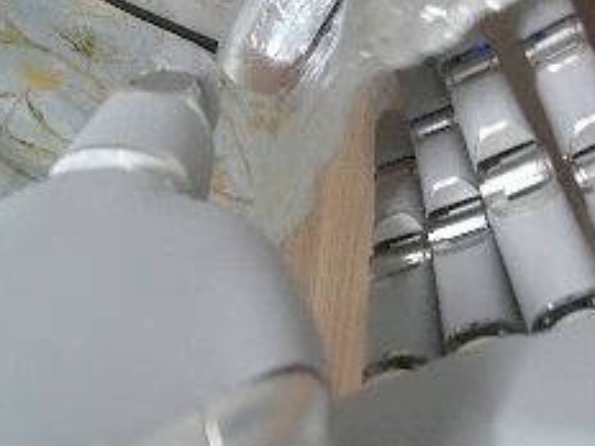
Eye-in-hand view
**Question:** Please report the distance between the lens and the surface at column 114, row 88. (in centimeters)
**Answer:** 71.0 centimeters

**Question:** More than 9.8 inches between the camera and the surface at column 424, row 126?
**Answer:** no

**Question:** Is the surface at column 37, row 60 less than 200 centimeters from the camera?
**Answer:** yes

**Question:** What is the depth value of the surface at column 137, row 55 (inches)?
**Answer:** 30.5 inches

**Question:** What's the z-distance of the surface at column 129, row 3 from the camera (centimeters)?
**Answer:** 83.9 centimeters

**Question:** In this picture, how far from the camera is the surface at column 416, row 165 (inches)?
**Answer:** 4.4 inches

